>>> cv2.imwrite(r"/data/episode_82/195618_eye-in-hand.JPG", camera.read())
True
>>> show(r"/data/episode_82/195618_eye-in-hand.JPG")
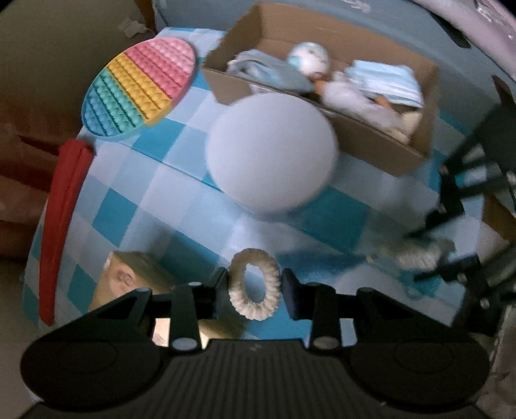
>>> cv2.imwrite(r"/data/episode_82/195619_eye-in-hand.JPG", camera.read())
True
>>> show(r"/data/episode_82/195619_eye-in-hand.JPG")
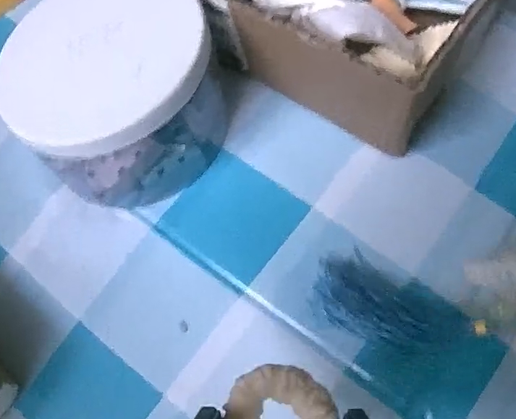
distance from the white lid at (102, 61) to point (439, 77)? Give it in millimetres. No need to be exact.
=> I'd say 142 mm.
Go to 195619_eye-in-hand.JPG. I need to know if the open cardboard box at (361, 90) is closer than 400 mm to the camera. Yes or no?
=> Yes
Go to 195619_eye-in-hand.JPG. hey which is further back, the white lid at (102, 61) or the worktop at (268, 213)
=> The worktop is the more distant one.
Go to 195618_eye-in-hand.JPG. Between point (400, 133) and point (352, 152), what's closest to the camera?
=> Point (400, 133), it seems.
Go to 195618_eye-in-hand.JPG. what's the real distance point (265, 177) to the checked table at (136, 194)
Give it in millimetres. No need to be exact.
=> Roughly 166 mm in a straight line.
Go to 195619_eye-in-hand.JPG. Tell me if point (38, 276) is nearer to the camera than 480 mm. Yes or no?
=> Yes
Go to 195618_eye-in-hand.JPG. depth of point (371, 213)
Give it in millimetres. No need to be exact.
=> Its depth is about 217 mm.
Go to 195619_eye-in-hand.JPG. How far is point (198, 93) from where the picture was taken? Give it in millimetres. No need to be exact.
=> Somewhere near 219 mm.
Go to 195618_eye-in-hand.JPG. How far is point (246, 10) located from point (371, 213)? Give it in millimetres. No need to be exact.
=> 704 mm
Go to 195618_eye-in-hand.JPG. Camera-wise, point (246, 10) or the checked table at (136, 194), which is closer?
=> the checked table at (136, 194)
